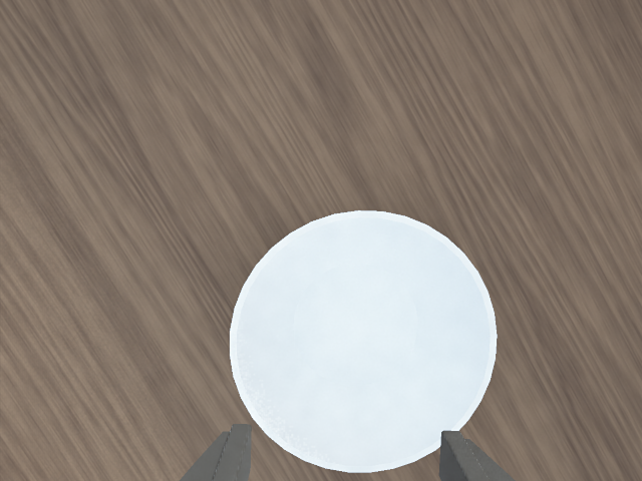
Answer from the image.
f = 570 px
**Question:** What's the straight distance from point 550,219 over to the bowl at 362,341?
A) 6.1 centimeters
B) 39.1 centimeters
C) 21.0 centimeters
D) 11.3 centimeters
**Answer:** D)

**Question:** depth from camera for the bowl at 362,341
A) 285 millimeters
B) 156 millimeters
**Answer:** A)

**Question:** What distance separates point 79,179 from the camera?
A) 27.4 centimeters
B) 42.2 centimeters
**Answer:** A)

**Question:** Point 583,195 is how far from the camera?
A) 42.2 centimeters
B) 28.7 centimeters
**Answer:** B)

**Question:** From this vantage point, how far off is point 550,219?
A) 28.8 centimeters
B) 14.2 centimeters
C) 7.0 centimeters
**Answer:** A)

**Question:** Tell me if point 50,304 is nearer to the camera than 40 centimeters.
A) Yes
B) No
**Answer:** A)

